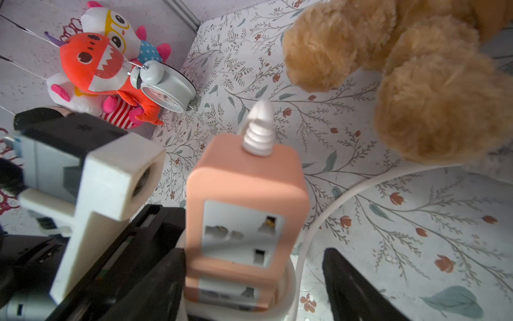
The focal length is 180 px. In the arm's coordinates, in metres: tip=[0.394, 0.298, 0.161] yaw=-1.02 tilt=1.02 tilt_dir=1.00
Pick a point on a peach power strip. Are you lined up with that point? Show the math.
Peach power strip: at (244, 194)
Where the gripper would land if lowered straight down: (255, 259)
Gap right in the image ≈ 0.019 m, after correcting for the viewing angle (in raw pixels, the point is left of the landing spot)
Gap up in the image ≈ 0.023 m
Image right, in the arm's axes = (cos(yaw), sin(yaw)) = (cos(-1.02), sin(-1.02)) = (0.523, -0.852)
Image up, in the arm's axes = (-sin(yaw), cos(yaw)) = (0.852, 0.523)
Move = gap right * image right + gap up * image up = 0.019 * (0.523, -0.852) + 0.023 * (0.852, 0.523) = (0.030, -0.004) m
Target = tip + move = (0.394, 0.298) + (0.030, -0.004) = (0.424, 0.294) m
Length of the move = sqrt(0.030^2 + (-0.004)^2) = 0.030 m
Lined up (within 0.02 m)? 0.030 >= 0.02, so no
